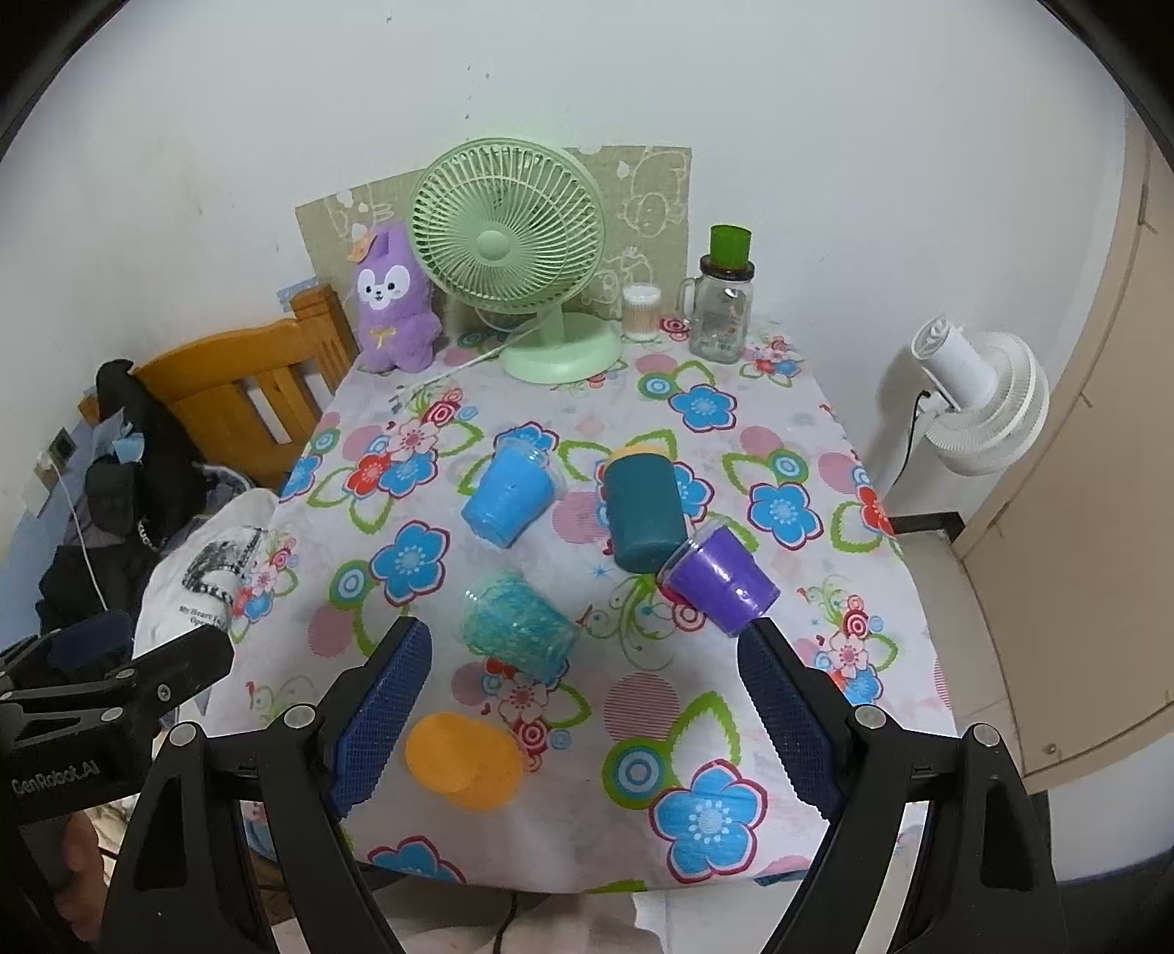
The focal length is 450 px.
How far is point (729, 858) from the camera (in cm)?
23.2
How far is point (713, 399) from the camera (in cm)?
53.4
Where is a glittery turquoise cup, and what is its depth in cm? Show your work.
Pixel: (511, 624)
Opposite edges: (467, 599), (572, 647)
Size in pixels = sqrt((572 - 467)^2 + (647 - 599)^2) = 115 px
True size ≈ 8.1 cm
Depth = focal length * true size / size in pixels = 450 * 8.1 / 115 = 31.7 cm
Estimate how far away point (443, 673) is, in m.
0.34
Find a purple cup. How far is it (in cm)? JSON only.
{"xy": [711, 568], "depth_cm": 32.0}
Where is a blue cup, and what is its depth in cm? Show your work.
Pixel: (519, 485)
Opposite edges: (481, 477), (543, 511)
Size in pixels = sqrt((543 - 481)^2 + (511 - 477)^2) = 71 px
True size ≈ 6.3 cm
Depth = focal length * true size / size in pixels = 450 * 6.3 / 71 = 39.9 cm
